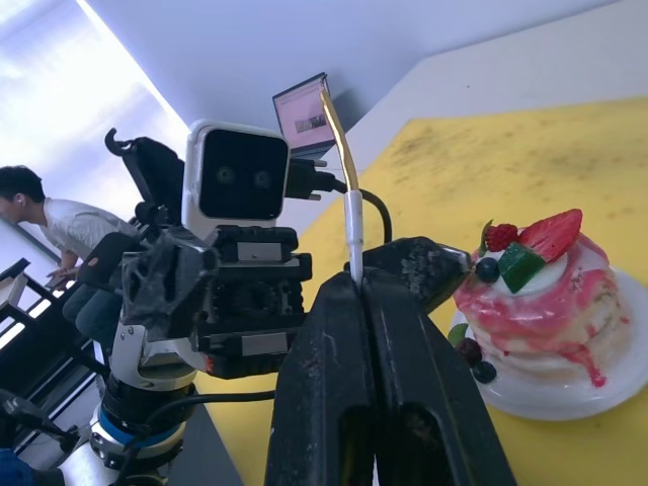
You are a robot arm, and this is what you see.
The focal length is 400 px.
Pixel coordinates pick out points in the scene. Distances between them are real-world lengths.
d(the spot at (442, 129), the spot at (289, 380)) ... 551 mm
true distance the spot at (163, 411) to the spot at (449, 151) ... 425 mm
distant one of the spot at (612, 112), the spot at (469, 134) ... the spot at (469, 134)
lens-to-spot at (289, 380) distance ... 64 mm
the spot at (449, 151) depth from viewpoint ... 502 mm
depth to the spot at (163, 411) ... 280 mm
farther target (the spot at (624, 309), the spot at (442, 129)) ... the spot at (442, 129)
spatial distance the spot at (624, 309) to the spot at (469, 134) ... 329 mm
